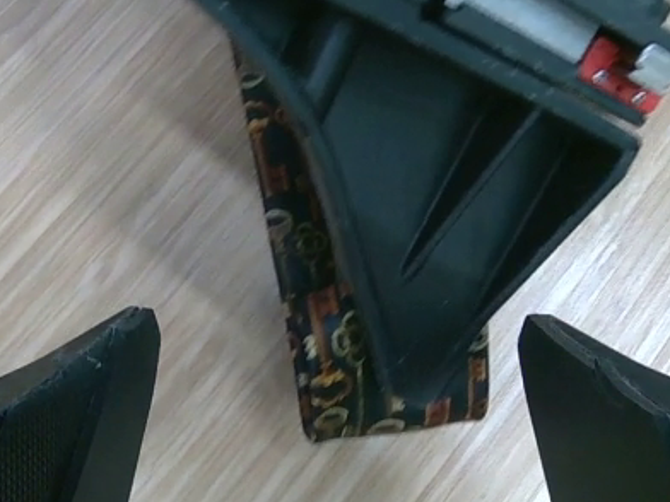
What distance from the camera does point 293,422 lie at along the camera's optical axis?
0.651 feet

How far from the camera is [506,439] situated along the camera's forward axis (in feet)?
0.663

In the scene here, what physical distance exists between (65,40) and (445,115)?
0.136 metres

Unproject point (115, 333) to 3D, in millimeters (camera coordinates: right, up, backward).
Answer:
(-42, -16, -129)

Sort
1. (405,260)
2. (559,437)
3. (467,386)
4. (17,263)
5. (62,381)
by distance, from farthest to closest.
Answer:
(17,263)
(467,386)
(405,260)
(559,437)
(62,381)

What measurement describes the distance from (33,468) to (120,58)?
0.494 ft

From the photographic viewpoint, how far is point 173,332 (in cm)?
20.0

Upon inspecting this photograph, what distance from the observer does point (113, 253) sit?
0.661ft

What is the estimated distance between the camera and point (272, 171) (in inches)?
7.88

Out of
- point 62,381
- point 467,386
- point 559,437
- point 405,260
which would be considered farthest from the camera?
point 467,386

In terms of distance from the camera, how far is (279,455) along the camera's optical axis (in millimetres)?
197

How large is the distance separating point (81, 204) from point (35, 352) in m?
0.045

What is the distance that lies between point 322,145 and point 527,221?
0.051 metres

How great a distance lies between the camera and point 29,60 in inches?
8.18

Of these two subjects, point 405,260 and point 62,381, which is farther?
point 405,260

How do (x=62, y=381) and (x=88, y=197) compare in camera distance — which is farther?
(x=88, y=197)

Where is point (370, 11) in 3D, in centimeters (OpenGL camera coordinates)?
(0.6, 3.9, -10.7)

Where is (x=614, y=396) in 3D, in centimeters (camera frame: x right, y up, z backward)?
(4.1, -2.2, -9.8)

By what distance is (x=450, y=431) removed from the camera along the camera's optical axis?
201 mm

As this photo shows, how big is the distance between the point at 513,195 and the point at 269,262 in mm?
86

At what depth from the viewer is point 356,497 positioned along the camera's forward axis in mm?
197
